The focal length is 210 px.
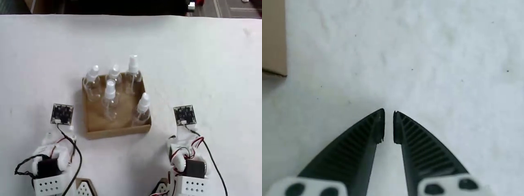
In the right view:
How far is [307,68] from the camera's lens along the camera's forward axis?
0.174 m

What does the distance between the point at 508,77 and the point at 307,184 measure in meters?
0.184

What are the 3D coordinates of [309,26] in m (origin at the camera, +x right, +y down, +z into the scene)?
(-0.070, -0.060, 0.178)

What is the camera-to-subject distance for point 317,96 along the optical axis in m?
0.173

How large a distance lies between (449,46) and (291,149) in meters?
0.157

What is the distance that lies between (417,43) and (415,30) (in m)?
0.012

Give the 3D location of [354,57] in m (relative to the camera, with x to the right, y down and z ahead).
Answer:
(-0.032, -0.034, 0.178)

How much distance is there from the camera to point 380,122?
13.1 centimetres

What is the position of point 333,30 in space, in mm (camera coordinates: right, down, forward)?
(-51, -58, 179)

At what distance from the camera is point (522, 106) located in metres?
0.187

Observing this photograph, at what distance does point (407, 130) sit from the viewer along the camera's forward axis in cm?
11.8

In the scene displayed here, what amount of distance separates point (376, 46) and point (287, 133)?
0.331 ft

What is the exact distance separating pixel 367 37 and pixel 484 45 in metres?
0.107

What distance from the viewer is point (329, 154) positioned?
0.098 m

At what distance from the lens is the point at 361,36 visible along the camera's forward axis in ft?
0.593

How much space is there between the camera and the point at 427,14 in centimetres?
18.6

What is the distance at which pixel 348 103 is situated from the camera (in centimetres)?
17.5

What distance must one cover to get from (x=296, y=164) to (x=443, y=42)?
15.9 cm
